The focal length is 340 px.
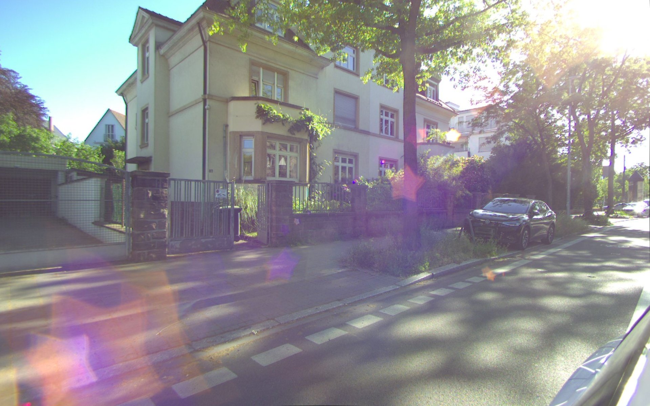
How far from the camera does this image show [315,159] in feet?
54.6

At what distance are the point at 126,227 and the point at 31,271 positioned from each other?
161 centimetres

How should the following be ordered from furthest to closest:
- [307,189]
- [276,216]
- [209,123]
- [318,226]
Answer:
[307,189] → [209,123] → [318,226] → [276,216]

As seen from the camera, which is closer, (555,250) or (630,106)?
(555,250)

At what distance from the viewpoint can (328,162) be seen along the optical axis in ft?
57.4

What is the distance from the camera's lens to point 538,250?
10.4m

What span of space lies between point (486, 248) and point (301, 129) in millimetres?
8782

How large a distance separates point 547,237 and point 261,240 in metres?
10.4

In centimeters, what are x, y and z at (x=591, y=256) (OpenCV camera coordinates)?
(754, 153, 936)

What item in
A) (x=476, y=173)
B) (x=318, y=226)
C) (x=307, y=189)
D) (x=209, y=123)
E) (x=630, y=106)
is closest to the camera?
(x=318, y=226)

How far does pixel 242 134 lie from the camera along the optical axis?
13.5 meters

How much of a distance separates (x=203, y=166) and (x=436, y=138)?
18423mm

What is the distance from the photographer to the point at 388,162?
19123mm

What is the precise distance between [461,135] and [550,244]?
32.4m

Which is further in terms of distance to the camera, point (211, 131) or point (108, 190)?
point (211, 131)

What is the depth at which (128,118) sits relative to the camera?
21853 millimetres

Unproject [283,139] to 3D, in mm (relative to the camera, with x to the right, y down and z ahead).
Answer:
(-1593, -2433, 14226)

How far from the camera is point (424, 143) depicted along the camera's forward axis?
75.7 ft

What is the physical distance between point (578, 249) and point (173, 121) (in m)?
16.7

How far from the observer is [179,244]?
7.62 metres

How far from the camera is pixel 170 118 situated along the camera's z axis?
633 inches

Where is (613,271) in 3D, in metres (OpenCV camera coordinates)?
(6.30, 1.50, 7.23)

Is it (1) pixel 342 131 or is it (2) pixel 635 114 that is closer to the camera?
(1) pixel 342 131
